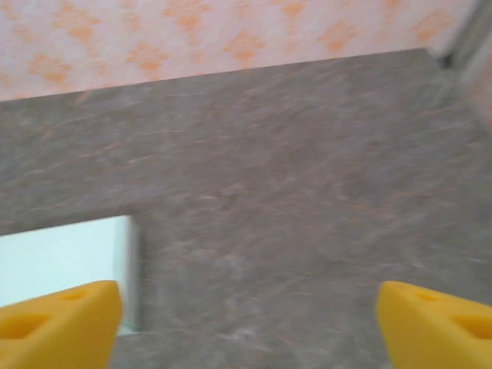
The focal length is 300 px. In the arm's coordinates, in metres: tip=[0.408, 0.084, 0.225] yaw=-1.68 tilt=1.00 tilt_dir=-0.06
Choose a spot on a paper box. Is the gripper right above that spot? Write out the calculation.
Paper box: pixel (65, 257)
Spot straight below the gripper: (267, 341)
Offset right in the picture ~ -0.185 m
Offset up in the picture ~ 0.065 m
Picture right, in the arm's axes = (cos(yaw), sin(yaw)) = (cos(-1.68), sin(-1.68)) = (-0.109, -0.994)
Picture up, in the arm's axes = (-sin(yaw), cos(yaw)) = (0.994, -0.109)
Move = offset right * picture right + offset up * picture up = -0.185 * (-0.109, -0.994) + 0.065 * (0.994, -0.109) = (0.085, 0.177) m
Target = tip + move = (0.408, 0.084) + (0.085, 0.177) = (0.493, 0.261) m
Length of the move = sqrt(0.085**2 + 0.177**2) = 0.196 m
Lined up (within 0.02 m)? 0.196 >= 0.02, so no
